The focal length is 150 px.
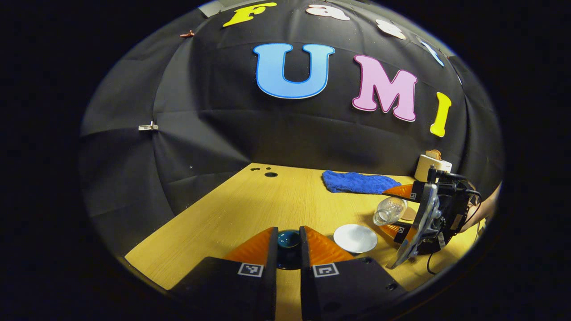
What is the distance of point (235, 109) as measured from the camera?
55.8cm

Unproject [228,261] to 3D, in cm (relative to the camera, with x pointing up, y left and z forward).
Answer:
(-7.0, 3.6, 6.7)

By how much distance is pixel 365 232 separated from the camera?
194 millimetres

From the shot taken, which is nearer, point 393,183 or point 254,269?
point 254,269

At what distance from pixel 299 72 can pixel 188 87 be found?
0.523 metres

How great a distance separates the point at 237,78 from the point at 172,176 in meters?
0.581

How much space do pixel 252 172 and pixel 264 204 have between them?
280 mm

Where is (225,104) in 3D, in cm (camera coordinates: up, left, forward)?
(30.9, 26.5, 55.0)

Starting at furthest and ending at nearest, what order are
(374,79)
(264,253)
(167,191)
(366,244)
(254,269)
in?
(167,191) > (374,79) > (366,244) > (264,253) > (254,269)

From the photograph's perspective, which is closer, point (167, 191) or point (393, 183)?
point (393, 183)

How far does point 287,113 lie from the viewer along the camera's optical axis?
0.543 m

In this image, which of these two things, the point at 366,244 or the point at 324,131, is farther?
the point at 324,131

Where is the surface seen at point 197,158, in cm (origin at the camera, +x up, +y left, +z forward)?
(3.6, 42.6, 61.0)

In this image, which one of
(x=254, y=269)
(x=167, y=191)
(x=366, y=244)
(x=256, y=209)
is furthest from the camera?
(x=167, y=191)

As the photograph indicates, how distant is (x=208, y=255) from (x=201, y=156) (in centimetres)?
57.4

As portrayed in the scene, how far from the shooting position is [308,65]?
0.425 m

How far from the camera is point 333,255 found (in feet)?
0.262

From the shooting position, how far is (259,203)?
36.6 centimetres

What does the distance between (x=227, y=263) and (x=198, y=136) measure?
2.230 feet

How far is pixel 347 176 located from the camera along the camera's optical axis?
0.537m

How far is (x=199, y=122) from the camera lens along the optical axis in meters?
0.577

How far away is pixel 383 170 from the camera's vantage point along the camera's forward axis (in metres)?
0.599

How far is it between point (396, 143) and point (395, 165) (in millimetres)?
132
